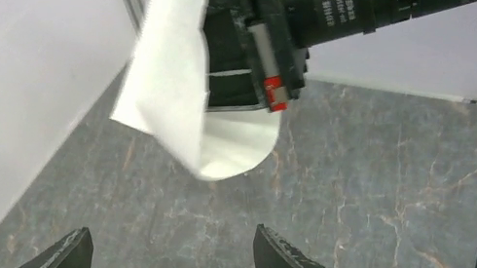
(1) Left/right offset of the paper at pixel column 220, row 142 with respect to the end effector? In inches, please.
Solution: 1.1 right
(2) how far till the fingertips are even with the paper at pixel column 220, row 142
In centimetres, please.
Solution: 10.5
